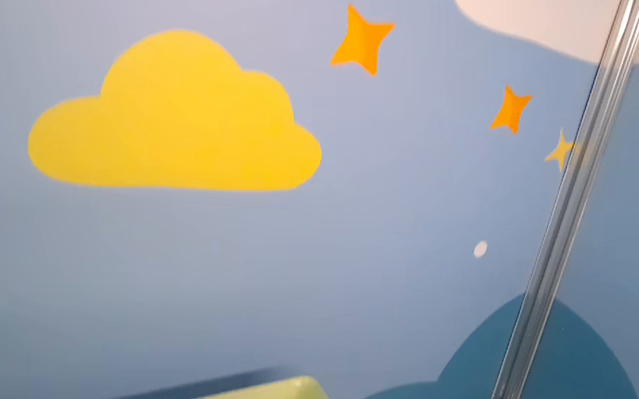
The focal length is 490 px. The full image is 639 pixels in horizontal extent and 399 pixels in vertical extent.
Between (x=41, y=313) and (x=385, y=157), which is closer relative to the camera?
(x=41, y=313)

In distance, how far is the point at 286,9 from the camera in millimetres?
432

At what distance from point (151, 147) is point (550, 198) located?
1.889ft

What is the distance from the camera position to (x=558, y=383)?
77.4 centimetres

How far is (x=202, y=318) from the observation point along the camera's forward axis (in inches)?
20.29

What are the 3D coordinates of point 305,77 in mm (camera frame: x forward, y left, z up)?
(465, 11, 105)

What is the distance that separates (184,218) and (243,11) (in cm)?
17.9

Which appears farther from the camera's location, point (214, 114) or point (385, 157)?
point (385, 157)

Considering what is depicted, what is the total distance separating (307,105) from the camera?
0.478 metres

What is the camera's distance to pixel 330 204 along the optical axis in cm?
53.7

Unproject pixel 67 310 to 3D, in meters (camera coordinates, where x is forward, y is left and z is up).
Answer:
(0.449, 0.212, -0.089)

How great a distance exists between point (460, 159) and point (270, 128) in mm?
261

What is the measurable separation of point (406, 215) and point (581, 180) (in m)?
0.319

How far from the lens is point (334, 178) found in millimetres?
526

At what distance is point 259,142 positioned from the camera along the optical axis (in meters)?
0.470

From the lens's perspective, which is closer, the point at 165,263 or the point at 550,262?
the point at 165,263

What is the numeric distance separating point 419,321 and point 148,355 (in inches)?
13.98

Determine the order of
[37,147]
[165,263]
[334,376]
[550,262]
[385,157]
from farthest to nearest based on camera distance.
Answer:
[550,262] → [334,376] → [385,157] → [165,263] → [37,147]

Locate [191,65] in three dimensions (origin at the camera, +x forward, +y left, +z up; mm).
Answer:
(416, 102, 101)

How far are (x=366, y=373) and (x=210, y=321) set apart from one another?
0.253m

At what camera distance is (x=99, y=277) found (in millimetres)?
451

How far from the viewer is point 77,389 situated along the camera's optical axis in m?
0.481

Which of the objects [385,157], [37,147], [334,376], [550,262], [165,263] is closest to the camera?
[37,147]
